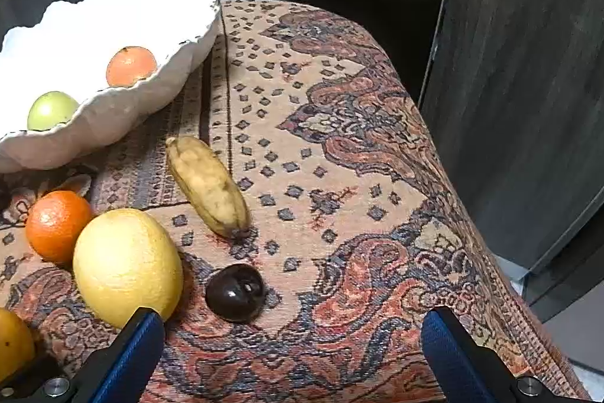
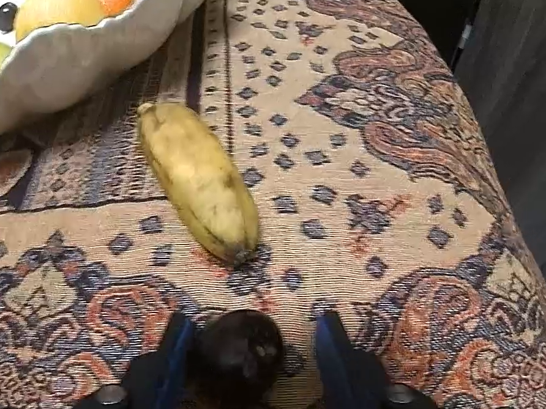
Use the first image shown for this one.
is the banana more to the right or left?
left
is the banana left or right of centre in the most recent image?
left
